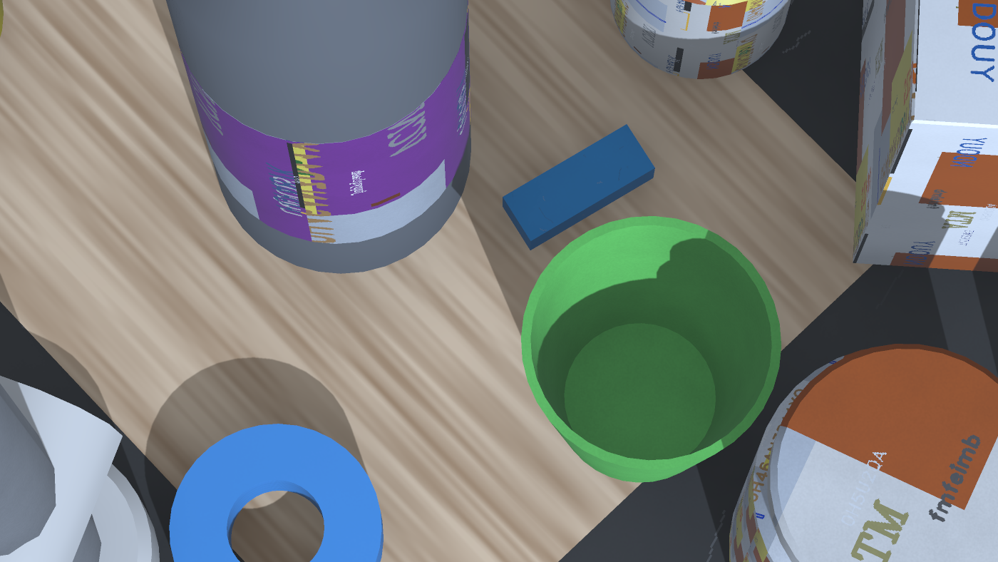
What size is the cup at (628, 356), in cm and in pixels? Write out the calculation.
Physical size: about 8.1 cm
Opposite edges: (544, 413), (757, 271)
Size in the image = sqrt((757 - 544)^2 + (413 - 271)^2) = 256 px
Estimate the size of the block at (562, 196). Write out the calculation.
Physical size: about 5.1 cm
Opposite edges: (514, 225), (642, 149)
Size in the image = sqrt((642 - 514)^2 + (225 - 149)^2) = 149 px
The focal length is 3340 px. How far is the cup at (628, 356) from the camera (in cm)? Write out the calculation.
Depth = focal length * physical size / size in the image = 3340 * 8.1 / 256 = 105.7 cm
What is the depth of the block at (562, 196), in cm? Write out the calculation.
Depth = focal length * physical size / size in the image = 3340 * 5.1 / 149 = 114.3 cm
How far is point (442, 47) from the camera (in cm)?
96.1
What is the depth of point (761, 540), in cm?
100.2
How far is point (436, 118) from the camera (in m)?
1.01
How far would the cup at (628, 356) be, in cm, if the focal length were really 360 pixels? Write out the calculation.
Depth = focal length * physical size / size in the image = 360 * 8.1 / 256 = 11.4 cm
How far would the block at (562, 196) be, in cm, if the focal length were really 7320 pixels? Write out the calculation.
Depth = focal length * physical size / size in the image = 7320 * 5.1 / 149 = 250.6 cm
